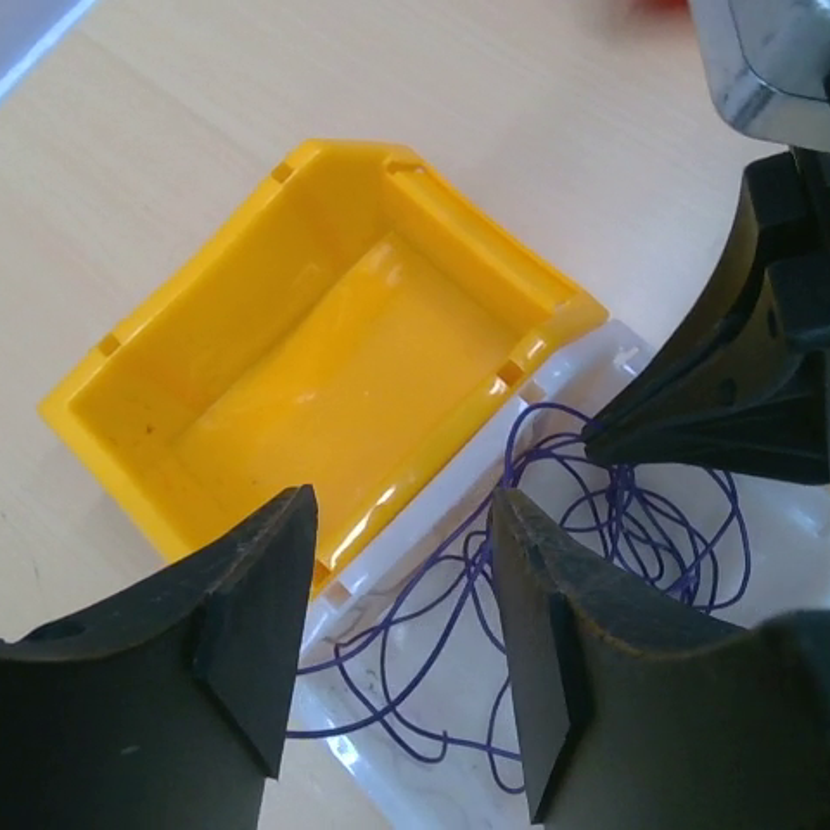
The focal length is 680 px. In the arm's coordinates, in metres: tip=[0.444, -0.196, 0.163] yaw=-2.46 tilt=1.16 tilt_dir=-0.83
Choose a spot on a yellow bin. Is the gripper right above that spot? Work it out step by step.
Yellow bin: at (357, 320)
Going straight down, the gripper lands at: (438, 531)
Gap right in the image ≈ -0.044 m
Gap up in the image ≈ 0.103 m
Image right, in the arm's axes = (cos(yaw), sin(yaw)) = (cos(-2.46), sin(-2.46)) = (-0.777, -0.630)
Image up, in the arm's axes = (-sin(yaw), cos(yaw)) = (0.630, -0.777)
Move = gap right × image right + gap up × image up = -0.044 × (-0.777, -0.630) + 0.103 × (0.630, -0.777) = (0.099, -0.052) m
Target = tip + move = (0.444, -0.196) + (0.099, -0.052) = (0.543, -0.248) m
Length of the move = √(0.099² + (-0.052)²) = 0.112 m
Lined up (within 0.02 m)? 0.112 ≥ 0.02, so no
